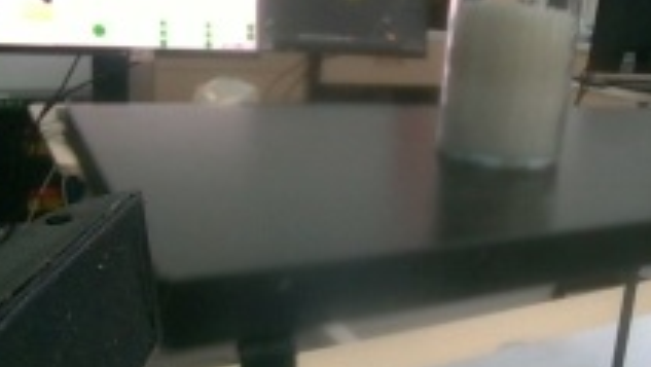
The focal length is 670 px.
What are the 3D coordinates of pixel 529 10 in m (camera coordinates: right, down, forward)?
(0.069, -0.058, 0.218)

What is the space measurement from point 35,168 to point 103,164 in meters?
2.59

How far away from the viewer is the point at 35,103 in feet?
8.54

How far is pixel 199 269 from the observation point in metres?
0.14

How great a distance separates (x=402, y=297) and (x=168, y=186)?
0.08 m

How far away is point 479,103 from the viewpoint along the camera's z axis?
0.23 metres

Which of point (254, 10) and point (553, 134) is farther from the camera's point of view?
point (254, 10)

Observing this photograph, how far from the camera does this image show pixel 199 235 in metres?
0.16

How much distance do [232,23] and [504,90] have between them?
1.38 m

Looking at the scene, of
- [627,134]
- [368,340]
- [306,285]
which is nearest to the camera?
[306,285]

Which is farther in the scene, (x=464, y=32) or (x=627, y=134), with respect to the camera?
(x=627, y=134)

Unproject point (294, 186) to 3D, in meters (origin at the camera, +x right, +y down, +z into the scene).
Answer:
(-0.008, 0.001, 0.200)

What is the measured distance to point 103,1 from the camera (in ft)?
4.64

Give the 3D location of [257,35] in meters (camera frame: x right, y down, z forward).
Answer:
(-0.152, -0.343, 1.577)

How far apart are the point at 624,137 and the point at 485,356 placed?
0.880 feet

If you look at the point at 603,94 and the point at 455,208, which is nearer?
the point at 455,208

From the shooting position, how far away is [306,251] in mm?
149

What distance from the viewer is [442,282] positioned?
15.4 cm

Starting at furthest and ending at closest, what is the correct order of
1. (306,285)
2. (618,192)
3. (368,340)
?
(368,340) > (618,192) > (306,285)

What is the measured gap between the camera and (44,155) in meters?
2.61

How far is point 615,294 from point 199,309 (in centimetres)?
64.4

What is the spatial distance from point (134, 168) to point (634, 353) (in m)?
0.47

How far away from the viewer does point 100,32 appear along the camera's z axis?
4.659ft
